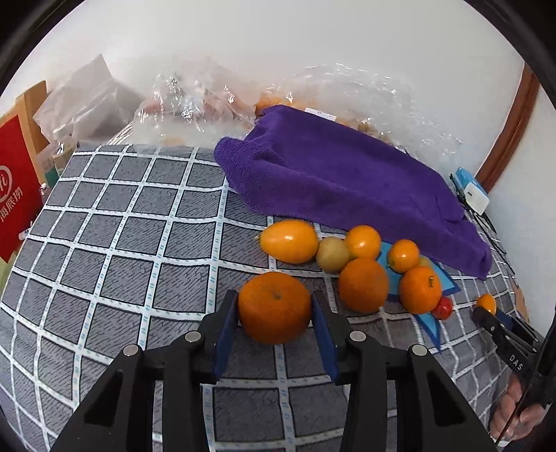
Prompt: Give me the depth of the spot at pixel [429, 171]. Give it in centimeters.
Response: Around 31.4 centimeters

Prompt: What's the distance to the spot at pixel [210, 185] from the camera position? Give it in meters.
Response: Around 0.192 meters

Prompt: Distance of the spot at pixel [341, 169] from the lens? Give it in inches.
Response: Around 10.3 inches

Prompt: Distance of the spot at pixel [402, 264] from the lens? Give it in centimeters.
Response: Around 16.5 centimeters

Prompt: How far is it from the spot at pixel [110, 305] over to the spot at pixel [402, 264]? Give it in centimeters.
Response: Around 23.0 centimeters

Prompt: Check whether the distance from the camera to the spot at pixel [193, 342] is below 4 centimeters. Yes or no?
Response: No

